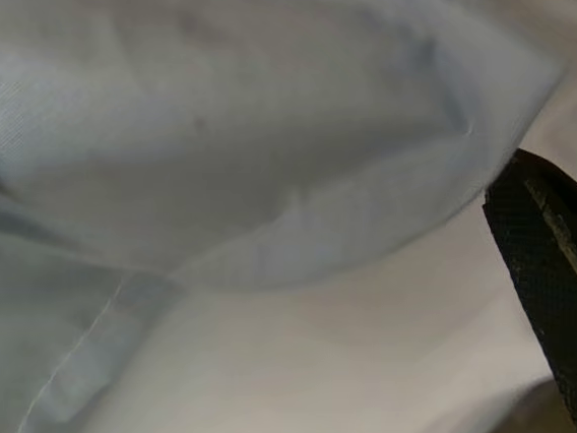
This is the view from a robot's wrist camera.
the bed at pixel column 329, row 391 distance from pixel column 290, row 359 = 0.7in.
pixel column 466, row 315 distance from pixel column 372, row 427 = 2.0in.
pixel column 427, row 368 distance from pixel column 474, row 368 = 0.7in.
